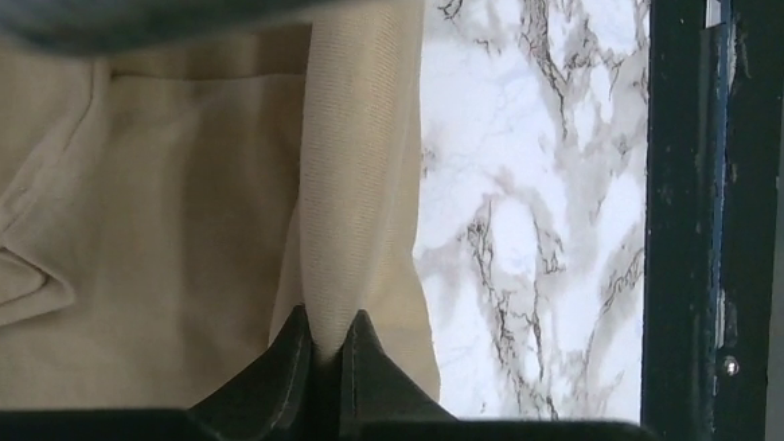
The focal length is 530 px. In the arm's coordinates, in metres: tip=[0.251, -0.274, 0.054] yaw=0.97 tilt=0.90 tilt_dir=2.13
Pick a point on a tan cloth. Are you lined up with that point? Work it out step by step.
Tan cloth: pixel (133, 213)
Going straight down, the gripper lands at: (292, 304)
Gap right in the picture ≈ -0.049 m
Gap up in the picture ≈ 0.032 m
Picture right, in the arm's axes = (cos(yaw), sin(yaw)) = (cos(0.97), sin(0.97)) = (0.565, 0.825)
Picture up, in the arm's axes = (-sin(yaw), cos(yaw)) = (-0.825, 0.565)
Move = gap right × picture right + gap up × picture up = -0.049 × (0.565, 0.825) + 0.032 × (-0.825, 0.565) = (-0.054, -0.022) m
Goal = tip + move = (0.251, -0.274) + (-0.054, -0.022) = (0.197, -0.296) m
Length of the move = √((-0.054)² + (-0.022)²) = 0.058 m
Lined up (within 0.02 m)? 0.058 ≥ 0.02, so no
